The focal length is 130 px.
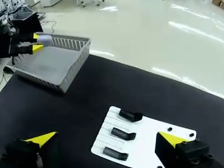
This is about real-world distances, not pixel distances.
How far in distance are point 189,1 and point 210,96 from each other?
14.726 feet

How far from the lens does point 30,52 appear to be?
13.99 inches

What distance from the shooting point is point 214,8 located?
3.21 metres

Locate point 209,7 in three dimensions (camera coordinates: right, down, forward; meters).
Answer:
(3.454, -2.768, 3.227)

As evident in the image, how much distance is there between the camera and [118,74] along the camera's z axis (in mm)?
500

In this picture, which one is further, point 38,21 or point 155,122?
point 38,21

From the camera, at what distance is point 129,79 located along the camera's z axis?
0.49m

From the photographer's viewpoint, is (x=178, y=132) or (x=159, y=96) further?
(x=159, y=96)

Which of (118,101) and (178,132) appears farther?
(118,101)

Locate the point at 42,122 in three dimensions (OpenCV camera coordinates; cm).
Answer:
(-23.2, 12.5, 39.1)

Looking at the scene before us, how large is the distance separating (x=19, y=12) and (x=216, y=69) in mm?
3441

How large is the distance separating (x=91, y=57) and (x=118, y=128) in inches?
12.72

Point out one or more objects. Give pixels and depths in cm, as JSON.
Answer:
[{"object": "box", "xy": [54, 69], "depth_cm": 52.9}]

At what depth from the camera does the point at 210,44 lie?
1873mm

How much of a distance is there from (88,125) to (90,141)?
0.05 m

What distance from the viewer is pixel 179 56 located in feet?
5.48

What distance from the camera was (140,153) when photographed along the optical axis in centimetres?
32.8

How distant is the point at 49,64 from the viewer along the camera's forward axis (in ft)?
1.81
